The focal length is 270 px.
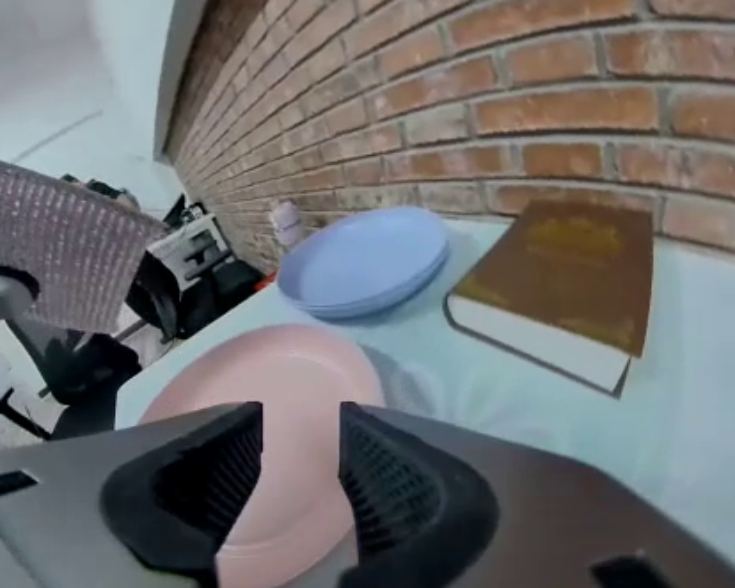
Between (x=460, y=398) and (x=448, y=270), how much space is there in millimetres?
177

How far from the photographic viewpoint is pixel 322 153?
0.581 meters

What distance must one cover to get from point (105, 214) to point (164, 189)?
2.822 metres

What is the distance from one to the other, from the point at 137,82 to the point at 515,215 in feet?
5.931

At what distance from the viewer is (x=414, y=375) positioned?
0.241 m

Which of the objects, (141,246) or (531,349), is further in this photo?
(531,349)

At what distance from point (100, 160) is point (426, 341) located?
10.209 ft

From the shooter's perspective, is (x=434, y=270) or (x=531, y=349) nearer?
(x=531, y=349)

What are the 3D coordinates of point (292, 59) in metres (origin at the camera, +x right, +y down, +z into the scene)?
(-0.137, -0.512, 0.445)

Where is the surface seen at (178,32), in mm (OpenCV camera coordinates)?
(-507, -778, 445)

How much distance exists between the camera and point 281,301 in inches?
15.69

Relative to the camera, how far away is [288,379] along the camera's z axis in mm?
256

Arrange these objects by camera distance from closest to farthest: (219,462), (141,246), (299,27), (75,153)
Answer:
(219,462) → (141,246) → (299,27) → (75,153)

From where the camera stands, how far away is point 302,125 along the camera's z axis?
0.560 m

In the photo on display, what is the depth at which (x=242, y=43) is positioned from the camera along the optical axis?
19.31 inches

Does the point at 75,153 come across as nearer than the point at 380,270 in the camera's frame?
No

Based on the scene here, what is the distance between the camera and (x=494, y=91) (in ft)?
0.958

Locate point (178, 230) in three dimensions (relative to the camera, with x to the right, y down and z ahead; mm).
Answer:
(-1358, -459, 1594)

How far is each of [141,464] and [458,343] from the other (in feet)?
0.818

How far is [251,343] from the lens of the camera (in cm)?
27.9

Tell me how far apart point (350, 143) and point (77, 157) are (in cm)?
294.0

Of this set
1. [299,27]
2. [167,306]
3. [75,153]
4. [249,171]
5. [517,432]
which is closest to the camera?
[517,432]

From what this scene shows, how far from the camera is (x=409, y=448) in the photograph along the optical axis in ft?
0.251
